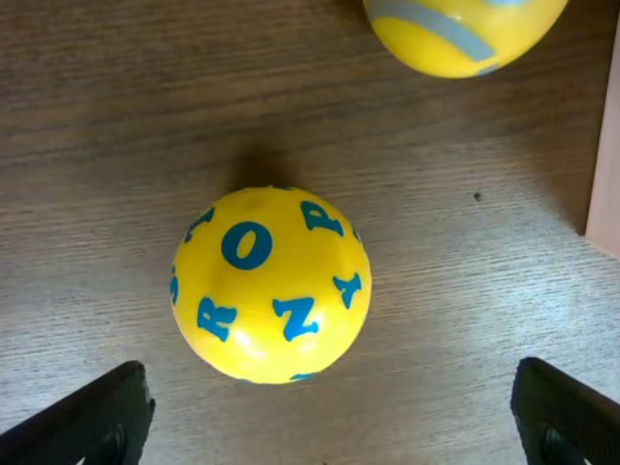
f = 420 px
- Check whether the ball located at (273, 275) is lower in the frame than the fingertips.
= no
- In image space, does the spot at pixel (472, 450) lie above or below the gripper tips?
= below
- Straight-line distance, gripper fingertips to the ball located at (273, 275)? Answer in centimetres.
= 3.4
